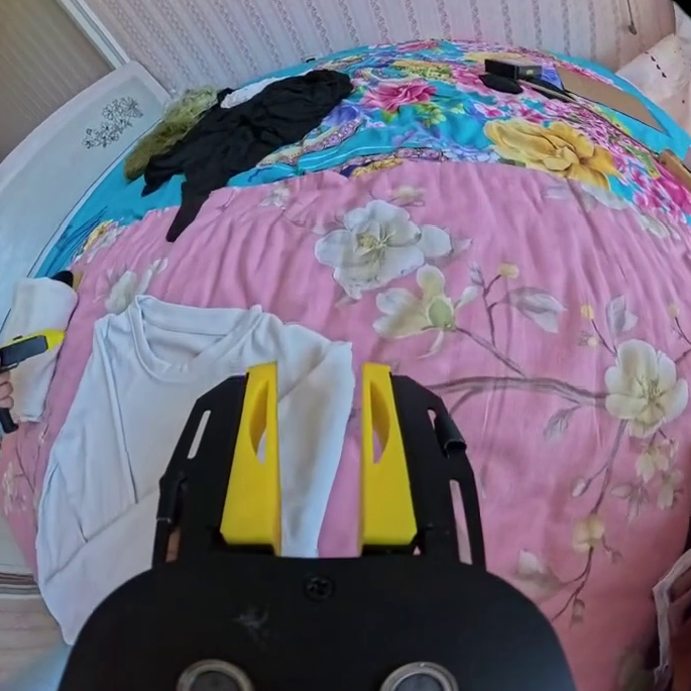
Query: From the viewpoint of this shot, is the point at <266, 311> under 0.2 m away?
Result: No
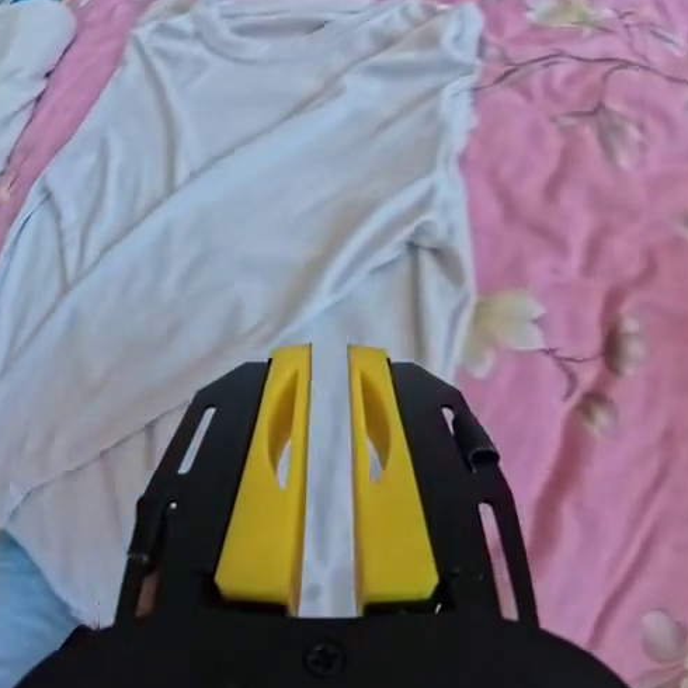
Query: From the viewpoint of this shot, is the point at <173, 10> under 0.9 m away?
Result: Yes
